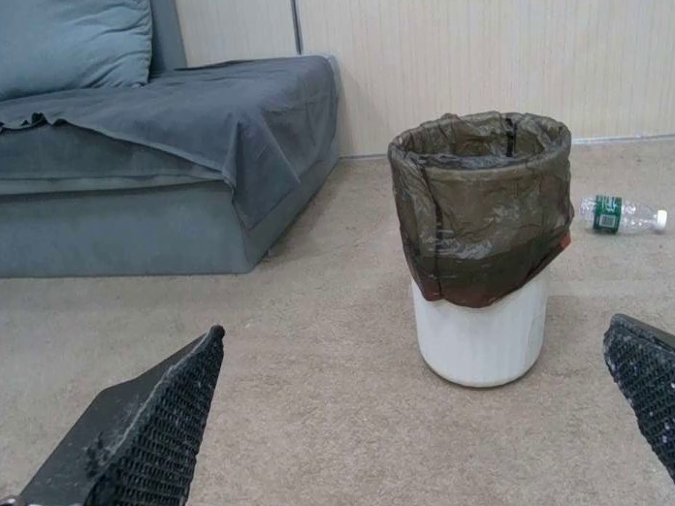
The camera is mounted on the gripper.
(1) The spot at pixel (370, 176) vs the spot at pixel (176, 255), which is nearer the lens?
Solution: spot at pixel (176, 255)
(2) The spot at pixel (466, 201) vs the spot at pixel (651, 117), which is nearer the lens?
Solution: spot at pixel (466, 201)
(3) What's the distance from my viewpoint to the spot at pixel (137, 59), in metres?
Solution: 1.53
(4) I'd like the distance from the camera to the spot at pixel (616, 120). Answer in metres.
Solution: 1.51
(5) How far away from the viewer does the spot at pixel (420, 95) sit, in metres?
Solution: 1.67
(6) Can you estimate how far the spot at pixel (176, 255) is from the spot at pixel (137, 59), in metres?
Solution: 0.62
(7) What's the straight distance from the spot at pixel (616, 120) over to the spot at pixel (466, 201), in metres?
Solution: 1.22
